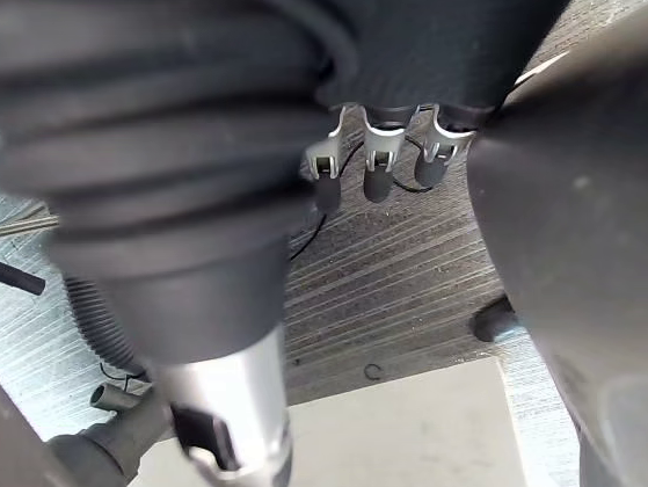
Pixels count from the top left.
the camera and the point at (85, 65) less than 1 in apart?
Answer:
No
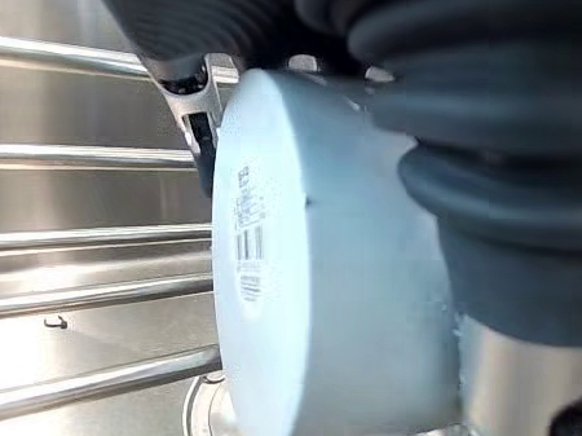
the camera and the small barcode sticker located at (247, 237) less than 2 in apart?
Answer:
No
